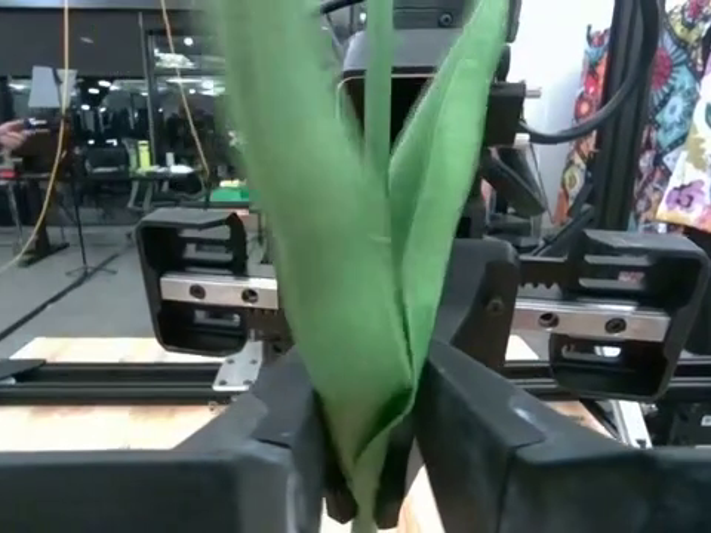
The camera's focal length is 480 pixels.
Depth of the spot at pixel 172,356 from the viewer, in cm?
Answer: 65.9
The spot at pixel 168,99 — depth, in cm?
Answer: 429.9
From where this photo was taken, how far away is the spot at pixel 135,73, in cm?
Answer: 420.9
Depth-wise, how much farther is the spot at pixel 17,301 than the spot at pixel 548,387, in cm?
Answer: 247.9
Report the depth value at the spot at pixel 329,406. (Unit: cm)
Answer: 8.2
